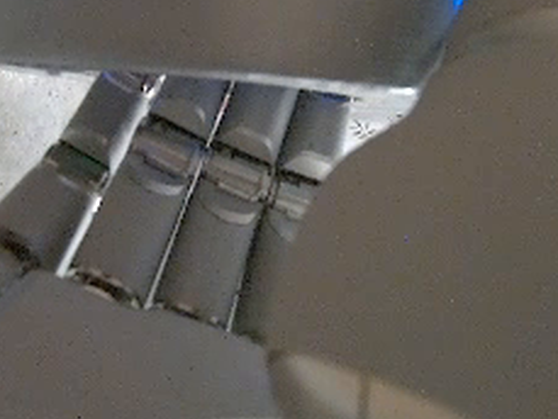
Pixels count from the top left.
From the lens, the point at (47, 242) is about 9.9 centimeters away.
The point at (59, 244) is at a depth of 10.0 centimeters.
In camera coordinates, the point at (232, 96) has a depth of 12.3 centimeters.
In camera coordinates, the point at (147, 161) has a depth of 11.3 centimeters.
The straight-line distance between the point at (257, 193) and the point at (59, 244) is 4.3 centimeters.
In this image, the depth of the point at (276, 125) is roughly 12.4 centimeters.
